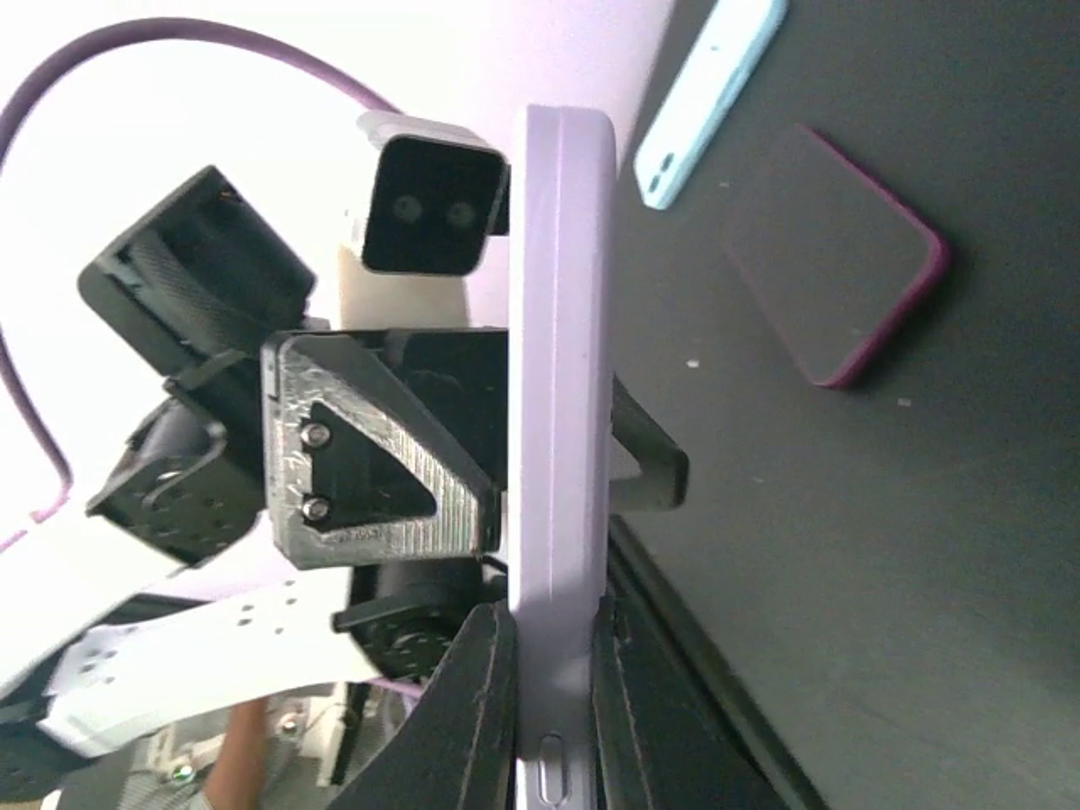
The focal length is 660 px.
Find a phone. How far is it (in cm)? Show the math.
Pixel: (834, 257)
Opposite edges: (768, 318), (879, 184)
Size in the image = √((879 - 768)² + (318 - 184)²) = 174 px
Actual size ≈ 7.3 cm
Distance = focal length · actual size / size in the image = 660 · 7.3 / 174 = 27.7 cm
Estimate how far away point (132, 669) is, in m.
0.38
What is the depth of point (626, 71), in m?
0.62
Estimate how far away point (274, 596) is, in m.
0.39
